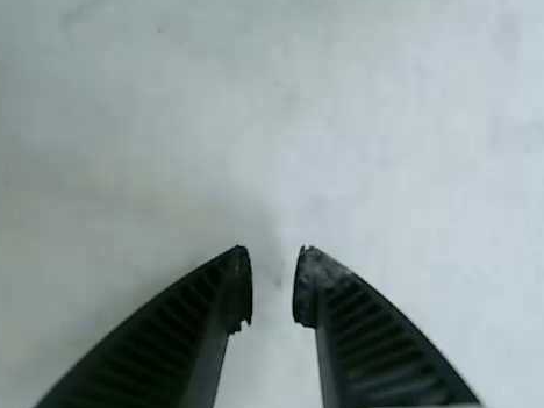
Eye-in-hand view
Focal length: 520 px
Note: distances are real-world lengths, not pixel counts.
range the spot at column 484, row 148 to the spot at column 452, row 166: 1.1 cm
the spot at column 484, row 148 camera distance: 15.1 cm
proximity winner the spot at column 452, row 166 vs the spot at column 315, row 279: The spot at column 315, row 279
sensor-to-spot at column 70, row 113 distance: 12.8 cm
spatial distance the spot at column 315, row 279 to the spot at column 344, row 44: 6.5 cm
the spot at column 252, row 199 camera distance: 13.8 cm
